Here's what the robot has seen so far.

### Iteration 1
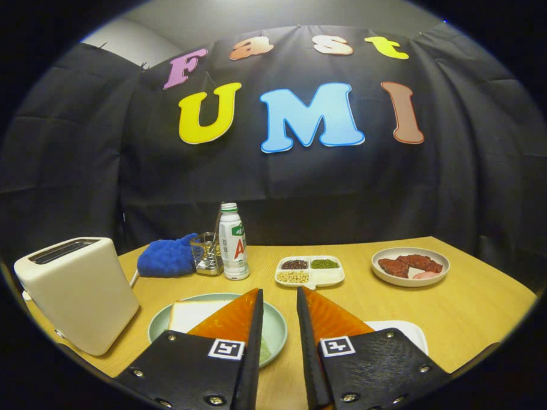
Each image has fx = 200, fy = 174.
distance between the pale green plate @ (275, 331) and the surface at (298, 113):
70.9 cm
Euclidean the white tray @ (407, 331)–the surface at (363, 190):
52.4 cm
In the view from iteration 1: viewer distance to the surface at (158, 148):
77.6 cm
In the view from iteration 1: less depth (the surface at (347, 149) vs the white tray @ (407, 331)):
the white tray @ (407, 331)

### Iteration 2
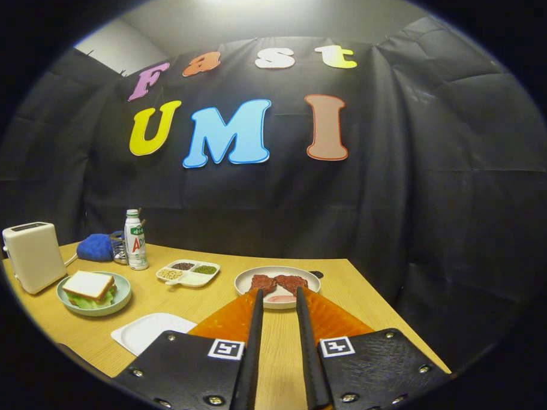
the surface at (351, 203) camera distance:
64.9 cm
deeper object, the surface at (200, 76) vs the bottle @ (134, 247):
the surface at (200, 76)
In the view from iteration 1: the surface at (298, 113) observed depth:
62.6 cm
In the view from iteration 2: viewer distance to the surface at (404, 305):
47.6 cm
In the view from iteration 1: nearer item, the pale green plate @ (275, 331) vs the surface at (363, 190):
the pale green plate @ (275, 331)
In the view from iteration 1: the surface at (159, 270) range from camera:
41.5 cm
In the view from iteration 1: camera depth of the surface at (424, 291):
27.4 cm
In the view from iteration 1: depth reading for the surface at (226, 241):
43.2 cm
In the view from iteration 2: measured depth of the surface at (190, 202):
71.0 cm
